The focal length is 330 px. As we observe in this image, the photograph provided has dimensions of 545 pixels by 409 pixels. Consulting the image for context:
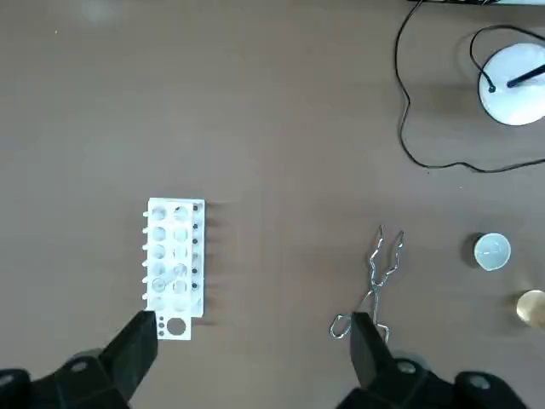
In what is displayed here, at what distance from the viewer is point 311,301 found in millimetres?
621

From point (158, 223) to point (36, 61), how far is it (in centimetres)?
38.2

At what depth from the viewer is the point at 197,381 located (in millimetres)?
635

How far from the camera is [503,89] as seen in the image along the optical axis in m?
0.575

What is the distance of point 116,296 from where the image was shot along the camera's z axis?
2.035ft

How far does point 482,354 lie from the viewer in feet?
2.069

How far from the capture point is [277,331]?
0.626m

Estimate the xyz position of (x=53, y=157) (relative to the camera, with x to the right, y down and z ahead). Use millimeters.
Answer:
(-402, -95, 597)

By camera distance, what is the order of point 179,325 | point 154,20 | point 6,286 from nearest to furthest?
point 179,325, point 154,20, point 6,286

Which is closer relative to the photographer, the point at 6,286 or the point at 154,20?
the point at 154,20

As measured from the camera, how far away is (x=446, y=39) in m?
0.580

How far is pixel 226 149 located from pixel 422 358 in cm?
54.3

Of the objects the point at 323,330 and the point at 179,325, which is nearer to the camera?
the point at 179,325

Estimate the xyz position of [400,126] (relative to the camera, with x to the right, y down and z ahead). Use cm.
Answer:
(22.8, -14.9, 59.3)

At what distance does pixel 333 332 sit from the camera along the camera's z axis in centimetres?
62.6

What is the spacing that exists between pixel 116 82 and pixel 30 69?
0.505 feet

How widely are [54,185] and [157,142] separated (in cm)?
20.9

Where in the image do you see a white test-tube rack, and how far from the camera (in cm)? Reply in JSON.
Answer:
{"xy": [174, 264], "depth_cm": 51.8}
